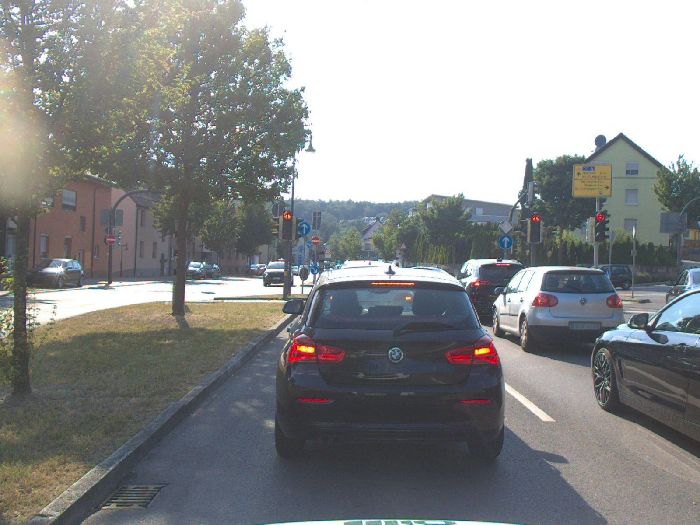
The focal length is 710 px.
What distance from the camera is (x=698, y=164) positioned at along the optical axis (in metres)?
56.7

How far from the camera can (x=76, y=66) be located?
6.45 m

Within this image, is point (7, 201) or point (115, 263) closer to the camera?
point (7, 201)

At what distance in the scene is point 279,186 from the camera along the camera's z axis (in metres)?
17.5

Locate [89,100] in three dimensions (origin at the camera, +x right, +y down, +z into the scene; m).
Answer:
(-2.31, -1.37, 6.28)

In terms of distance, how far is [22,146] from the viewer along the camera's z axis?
6.77 meters

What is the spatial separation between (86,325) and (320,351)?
10.9 meters

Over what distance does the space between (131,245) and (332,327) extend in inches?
2329

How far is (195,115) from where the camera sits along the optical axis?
629 inches

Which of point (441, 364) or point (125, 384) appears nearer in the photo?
point (441, 364)

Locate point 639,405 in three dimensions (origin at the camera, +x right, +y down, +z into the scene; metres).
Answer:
(2.99, 1.40, 7.25)

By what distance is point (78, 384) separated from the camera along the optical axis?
25.7ft

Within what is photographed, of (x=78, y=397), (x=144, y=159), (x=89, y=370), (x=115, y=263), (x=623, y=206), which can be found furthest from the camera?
(x=623, y=206)

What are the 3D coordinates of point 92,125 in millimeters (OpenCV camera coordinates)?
(-2600, -1314, 7157)

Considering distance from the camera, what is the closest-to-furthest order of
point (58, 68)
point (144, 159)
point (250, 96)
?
point (58, 68)
point (144, 159)
point (250, 96)

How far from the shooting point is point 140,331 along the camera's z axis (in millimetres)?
13909

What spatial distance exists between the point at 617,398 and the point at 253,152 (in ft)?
36.0

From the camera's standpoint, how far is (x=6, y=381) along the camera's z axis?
7.21 m

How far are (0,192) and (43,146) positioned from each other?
27.3 meters

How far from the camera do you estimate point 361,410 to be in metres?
4.84

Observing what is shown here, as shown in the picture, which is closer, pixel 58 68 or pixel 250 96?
pixel 58 68

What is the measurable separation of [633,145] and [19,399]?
6994 cm

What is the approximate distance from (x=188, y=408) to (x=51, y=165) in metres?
2.91
